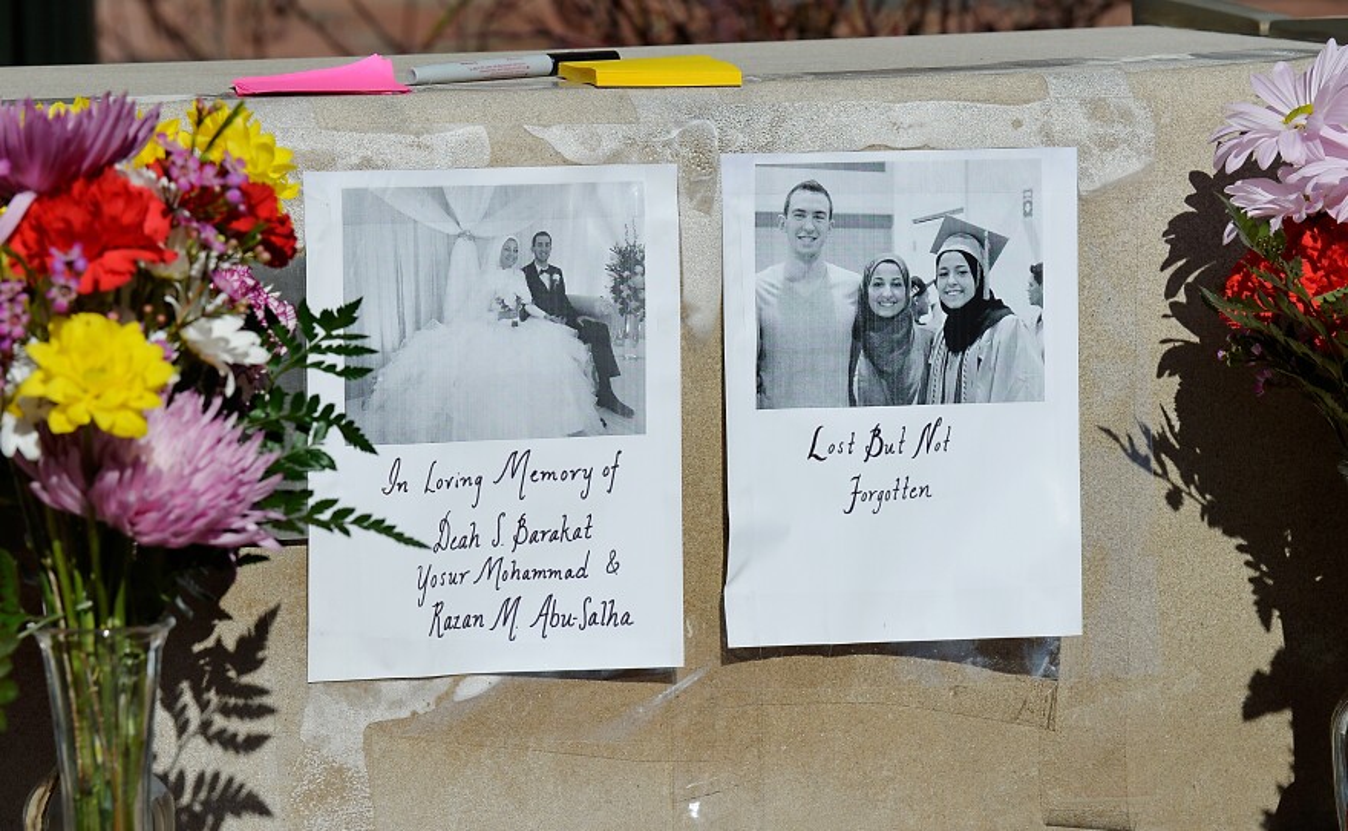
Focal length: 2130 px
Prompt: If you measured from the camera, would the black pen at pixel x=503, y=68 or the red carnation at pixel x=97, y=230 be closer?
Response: Pretty sure it's the red carnation.

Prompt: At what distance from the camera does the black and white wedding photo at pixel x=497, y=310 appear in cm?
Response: Depth: 125 cm.

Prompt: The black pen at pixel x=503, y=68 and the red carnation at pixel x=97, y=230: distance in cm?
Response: ~36 cm

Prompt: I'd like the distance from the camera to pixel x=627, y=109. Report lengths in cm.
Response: Close to 126 cm.

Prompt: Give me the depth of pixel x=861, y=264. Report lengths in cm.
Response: About 126 cm.

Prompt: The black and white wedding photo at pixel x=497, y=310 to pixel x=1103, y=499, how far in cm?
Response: The distance is about 38 cm.

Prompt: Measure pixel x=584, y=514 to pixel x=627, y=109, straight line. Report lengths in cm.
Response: Best guess: 24 cm.

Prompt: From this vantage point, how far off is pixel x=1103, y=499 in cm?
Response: About 129 cm from the camera.

